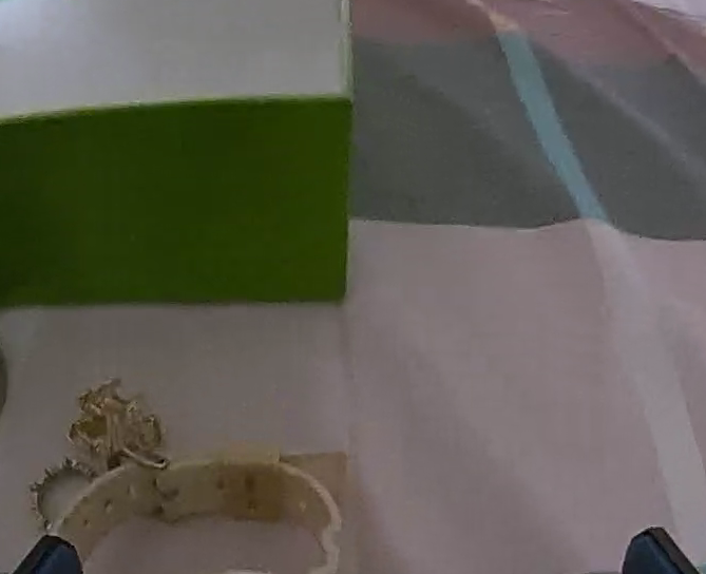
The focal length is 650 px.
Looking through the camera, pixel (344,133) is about 6.3 inches away.
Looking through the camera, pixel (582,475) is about 6.6 inches away.
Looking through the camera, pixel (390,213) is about 9.5 inches away.
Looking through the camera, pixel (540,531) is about 6.2 inches away.
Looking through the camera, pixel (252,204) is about 6.9 inches away.
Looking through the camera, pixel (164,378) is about 7.3 inches away.
